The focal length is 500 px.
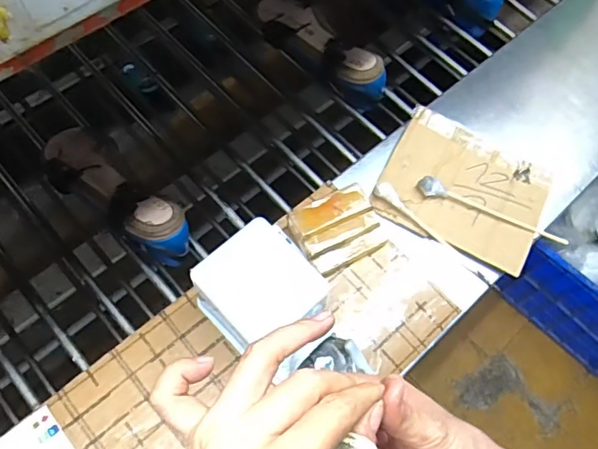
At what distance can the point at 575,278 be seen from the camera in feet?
3.812

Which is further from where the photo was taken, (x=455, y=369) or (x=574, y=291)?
(x=455, y=369)

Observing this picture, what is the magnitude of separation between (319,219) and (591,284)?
0.863 m

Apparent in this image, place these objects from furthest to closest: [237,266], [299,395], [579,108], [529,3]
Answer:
[529,3] → [579,108] → [237,266] → [299,395]

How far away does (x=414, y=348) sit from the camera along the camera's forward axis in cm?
57.1

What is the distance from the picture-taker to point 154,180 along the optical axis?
1326 mm

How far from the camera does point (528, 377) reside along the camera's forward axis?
4.521ft

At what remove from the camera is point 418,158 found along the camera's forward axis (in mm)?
681

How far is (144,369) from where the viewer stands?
543 mm

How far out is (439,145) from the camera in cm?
69.1

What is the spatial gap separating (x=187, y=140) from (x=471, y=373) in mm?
973

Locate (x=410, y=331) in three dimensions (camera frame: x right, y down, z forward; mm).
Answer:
(131, 126, 578)

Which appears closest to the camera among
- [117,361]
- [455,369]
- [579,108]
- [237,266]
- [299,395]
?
[299,395]

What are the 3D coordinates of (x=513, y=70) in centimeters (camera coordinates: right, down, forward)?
(33.2, -23.7, 77.4)

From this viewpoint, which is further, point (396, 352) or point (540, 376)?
point (540, 376)

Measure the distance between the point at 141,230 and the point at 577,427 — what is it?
4.281 ft

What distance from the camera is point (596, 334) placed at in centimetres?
127.2

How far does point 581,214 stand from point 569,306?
0.251 m

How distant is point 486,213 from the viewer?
64.7 cm

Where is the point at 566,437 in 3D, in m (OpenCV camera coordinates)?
(0.715, 0.571, 1.302)

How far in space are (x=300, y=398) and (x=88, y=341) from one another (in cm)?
110.2

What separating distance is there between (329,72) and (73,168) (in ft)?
1.274

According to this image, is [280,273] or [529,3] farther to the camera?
[529,3]
